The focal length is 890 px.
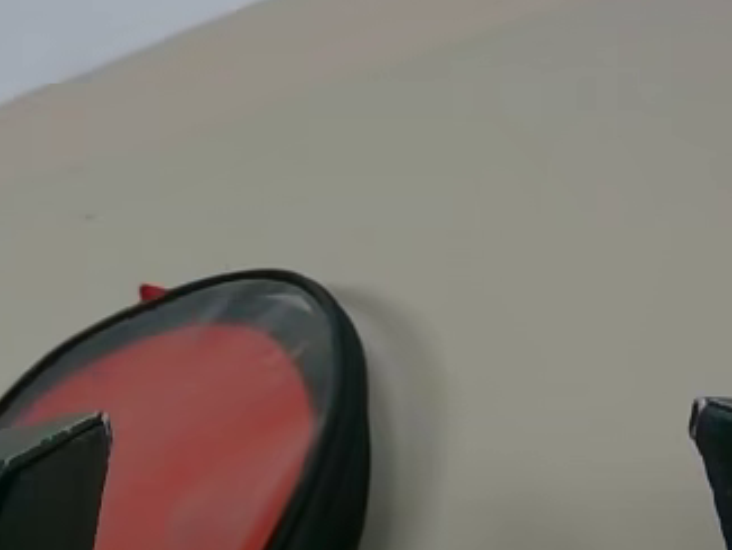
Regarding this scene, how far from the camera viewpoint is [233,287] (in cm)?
28.0

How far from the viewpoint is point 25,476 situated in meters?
0.074

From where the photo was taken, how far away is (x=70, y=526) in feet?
0.280

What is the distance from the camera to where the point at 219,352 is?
25.1 cm

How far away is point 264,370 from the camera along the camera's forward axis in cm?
23.0

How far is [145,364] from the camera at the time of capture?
26.8 cm

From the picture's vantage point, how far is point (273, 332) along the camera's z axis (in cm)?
25.0

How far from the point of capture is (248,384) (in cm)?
22.8
